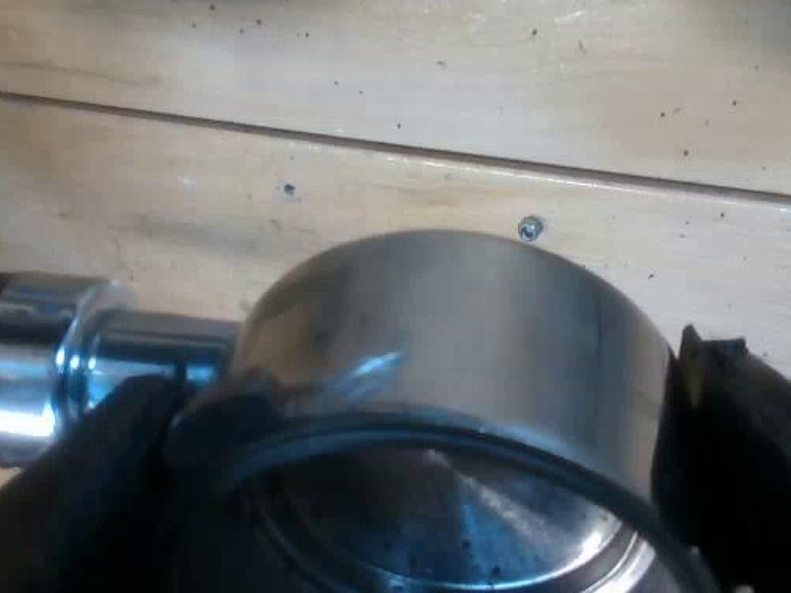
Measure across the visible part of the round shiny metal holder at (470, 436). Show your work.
True size ~ 5.2 cm
Edges: (187, 412), (677, 412)
Size in the image = 677 - 187 = 490 px
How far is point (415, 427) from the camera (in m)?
0.086
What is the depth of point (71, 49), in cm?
26.7
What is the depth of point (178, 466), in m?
0.093
